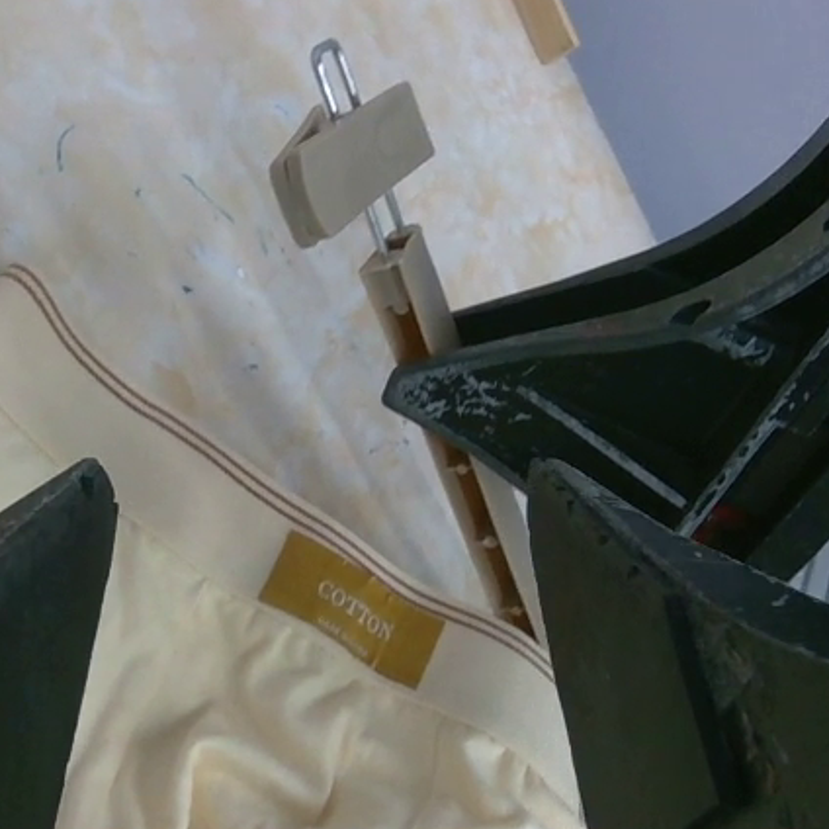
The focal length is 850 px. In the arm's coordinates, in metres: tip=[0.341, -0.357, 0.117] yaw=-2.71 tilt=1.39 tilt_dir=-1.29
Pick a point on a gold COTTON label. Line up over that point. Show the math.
Gold COTTON label: at (325, 589)
Going straight down, the gripper lands at: (65, 583)
Error right in the image ≈ 0.074 m
Error up in the image ≈ 0.007 m
Image right, in the arm's axes = (cos(yaw), sin(yaw)) = (cos(-2.71), sin(-2.71)) = (-0.908, -0.418)
Image up, in the arm's axes = (-sin(yaw), cos(yaw)) = (0.418, -0.908)
Move = error right × image right + error up × image up = 0.074 × (-0.908, -0.418) + 0.007 × (0.418, -0.908) = (-0.064, -0.037) m
Goal = tip + move = (0.341, -0.357) + (-0.064, -0.037) = (0.277, -0.394) m
Distance to move = √((-0.064)² + (-0.037)²) = 0.074 m
Lined up before the move (within 0.02 m)? 0.074 ≥ 0.02, so no
